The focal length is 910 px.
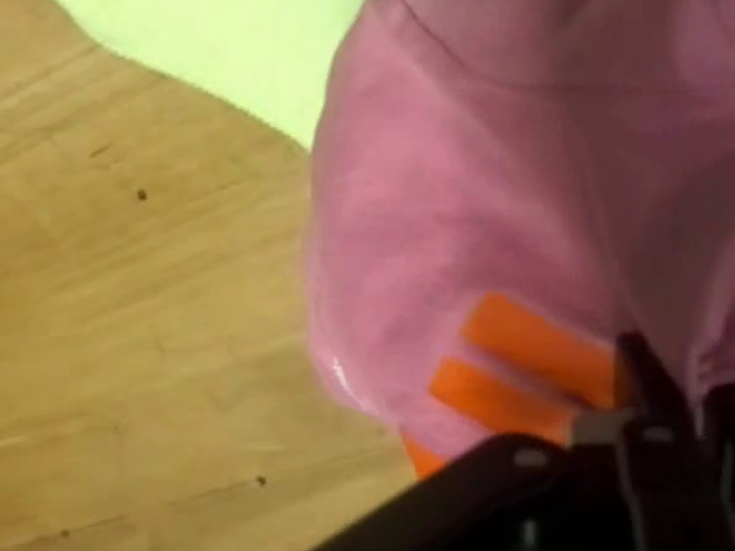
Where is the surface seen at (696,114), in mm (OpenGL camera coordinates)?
(62, 31, -165)

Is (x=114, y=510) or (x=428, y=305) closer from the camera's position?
(x=428, y=305)

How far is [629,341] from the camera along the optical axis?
15.8 centimetres

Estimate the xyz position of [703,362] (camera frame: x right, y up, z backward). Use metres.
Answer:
(0.055, -0.014, -0.142)

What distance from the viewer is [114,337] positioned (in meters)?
0.457

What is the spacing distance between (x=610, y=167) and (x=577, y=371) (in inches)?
1.52

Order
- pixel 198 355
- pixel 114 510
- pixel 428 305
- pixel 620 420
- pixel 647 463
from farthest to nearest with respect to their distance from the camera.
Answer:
pixel 114 510 → pixel 198 355 → pixel 428 305 → pixel 620 420 → pixel 647 463

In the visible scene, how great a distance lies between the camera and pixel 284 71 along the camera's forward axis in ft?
1.172

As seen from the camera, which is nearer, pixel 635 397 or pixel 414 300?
pixel 635 397

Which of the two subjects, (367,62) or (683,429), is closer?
(683,429)

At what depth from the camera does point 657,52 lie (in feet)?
0.548

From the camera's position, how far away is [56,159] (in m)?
0.408

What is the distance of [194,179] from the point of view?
0.396 metres

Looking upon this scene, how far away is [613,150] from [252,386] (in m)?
0.315

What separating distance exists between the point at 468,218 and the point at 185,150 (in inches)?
9.27

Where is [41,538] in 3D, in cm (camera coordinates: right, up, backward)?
(-18.5, -15.2, -56.1)

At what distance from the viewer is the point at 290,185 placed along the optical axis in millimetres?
386

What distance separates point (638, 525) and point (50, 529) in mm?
518

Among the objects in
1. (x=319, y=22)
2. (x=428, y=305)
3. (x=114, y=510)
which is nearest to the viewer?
(x=428, y=305)

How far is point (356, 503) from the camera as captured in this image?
48.4 centimetres

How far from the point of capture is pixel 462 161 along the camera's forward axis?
177mm

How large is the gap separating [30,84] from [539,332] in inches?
11.42

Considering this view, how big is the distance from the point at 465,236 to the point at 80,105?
259 millimetres
